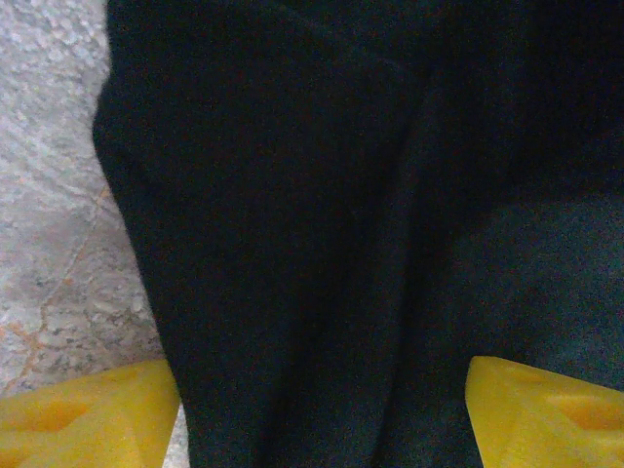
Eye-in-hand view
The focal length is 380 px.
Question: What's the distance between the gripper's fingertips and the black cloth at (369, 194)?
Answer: 4.6 cm

